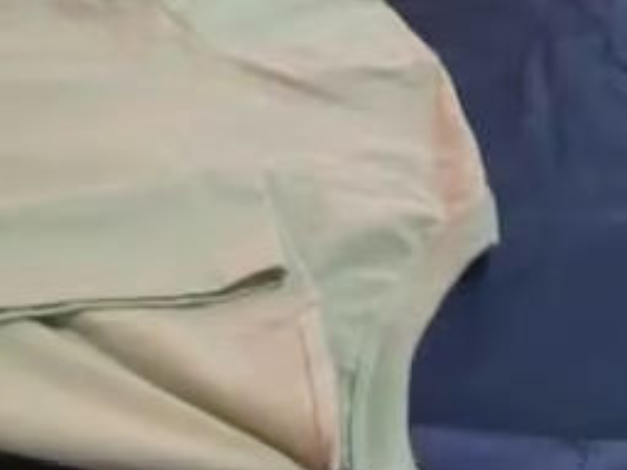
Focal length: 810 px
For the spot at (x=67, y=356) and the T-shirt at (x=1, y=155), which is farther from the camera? the T-shirt at (x=1, y=155)
